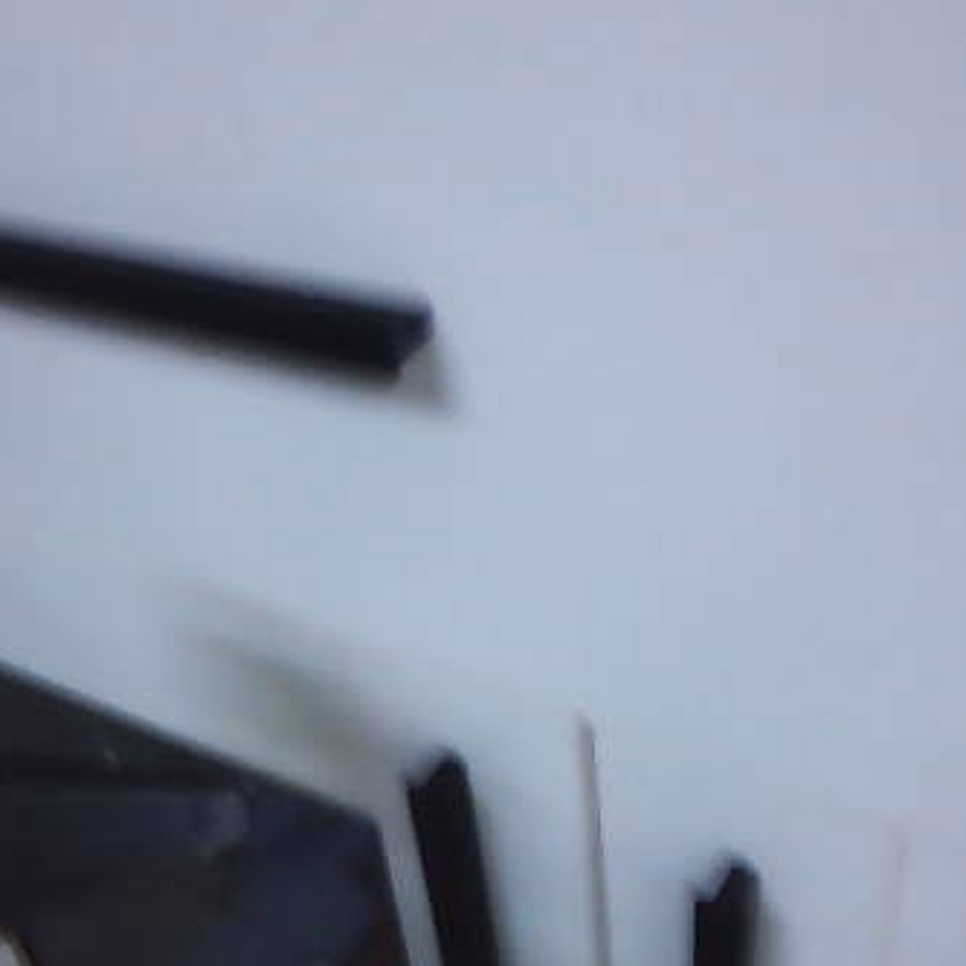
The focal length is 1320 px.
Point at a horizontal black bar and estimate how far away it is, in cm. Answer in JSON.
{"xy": [364, 337], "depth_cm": 23.7}
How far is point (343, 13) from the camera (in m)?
0.213
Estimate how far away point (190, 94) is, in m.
0.241
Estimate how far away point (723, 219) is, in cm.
19.8
